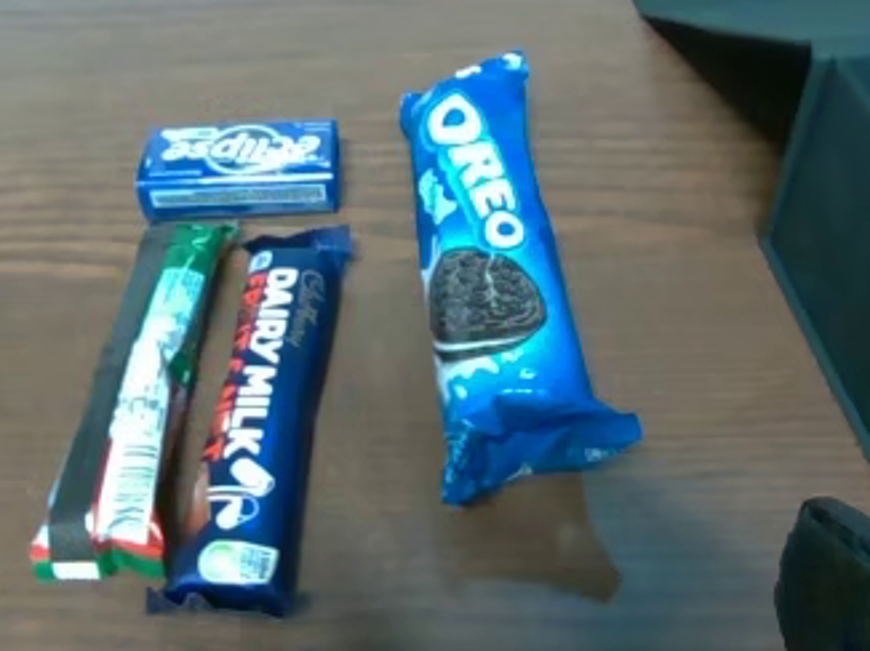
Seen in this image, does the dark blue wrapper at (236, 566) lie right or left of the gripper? left
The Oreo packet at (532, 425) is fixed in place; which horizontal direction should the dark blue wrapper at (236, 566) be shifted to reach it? right
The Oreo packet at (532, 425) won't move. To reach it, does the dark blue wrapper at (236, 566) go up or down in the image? up
